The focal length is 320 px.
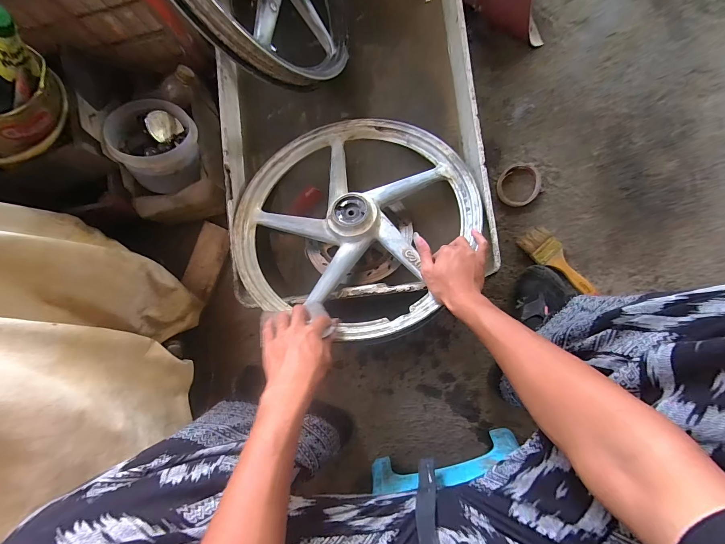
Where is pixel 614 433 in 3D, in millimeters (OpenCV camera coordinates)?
(190, 122, 241)

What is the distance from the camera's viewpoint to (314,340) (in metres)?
0.42

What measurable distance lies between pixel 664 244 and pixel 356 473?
2.582 ft

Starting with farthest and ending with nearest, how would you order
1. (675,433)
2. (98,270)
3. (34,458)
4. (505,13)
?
1. (505,13)
2. (98,270)
3. (34,458)
4. (675,433)

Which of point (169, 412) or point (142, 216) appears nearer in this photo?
point (169, 412)

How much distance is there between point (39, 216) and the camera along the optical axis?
1.693 ft

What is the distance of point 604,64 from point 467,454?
847mm

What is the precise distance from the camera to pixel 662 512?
0.20m

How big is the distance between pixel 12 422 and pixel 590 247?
2.977ft

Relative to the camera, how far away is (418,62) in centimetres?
72.9

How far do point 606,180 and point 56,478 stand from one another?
98.0 centimetres

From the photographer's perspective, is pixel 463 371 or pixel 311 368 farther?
pixel 463 371

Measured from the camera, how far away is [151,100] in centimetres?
60.4

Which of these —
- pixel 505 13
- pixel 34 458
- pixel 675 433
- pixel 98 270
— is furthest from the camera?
pixel 505 13

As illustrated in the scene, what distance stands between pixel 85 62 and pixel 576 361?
958 mm

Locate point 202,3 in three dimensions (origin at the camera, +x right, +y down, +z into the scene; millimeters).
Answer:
(-216, -361, 431)

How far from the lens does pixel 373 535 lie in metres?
0.37

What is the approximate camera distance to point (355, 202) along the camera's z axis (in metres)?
0.57

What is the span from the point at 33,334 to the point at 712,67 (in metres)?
1.23

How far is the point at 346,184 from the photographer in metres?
0.63

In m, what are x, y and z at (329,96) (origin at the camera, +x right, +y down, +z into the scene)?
(-0.081, -0.433, 0.792)

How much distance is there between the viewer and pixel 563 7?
679 mm

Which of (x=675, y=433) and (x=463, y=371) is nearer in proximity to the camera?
(x=675, y=433)
